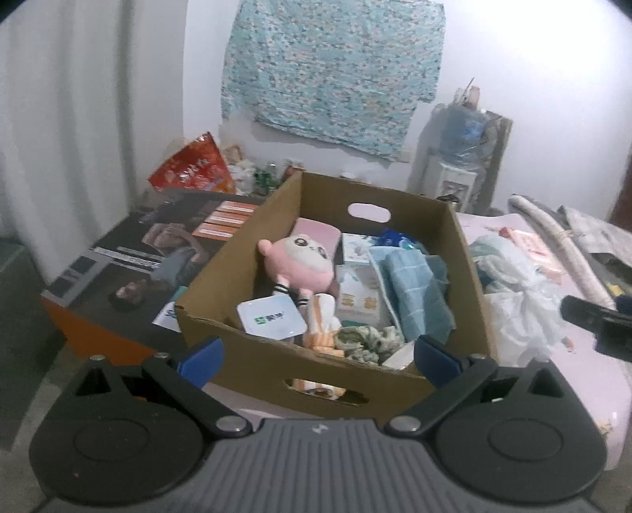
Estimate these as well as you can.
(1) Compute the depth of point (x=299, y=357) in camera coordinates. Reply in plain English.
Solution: 8.5 in, roughly.
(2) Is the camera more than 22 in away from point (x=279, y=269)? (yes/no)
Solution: No
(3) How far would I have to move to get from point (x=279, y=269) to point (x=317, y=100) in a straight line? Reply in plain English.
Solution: That's roughly 65.3 in.
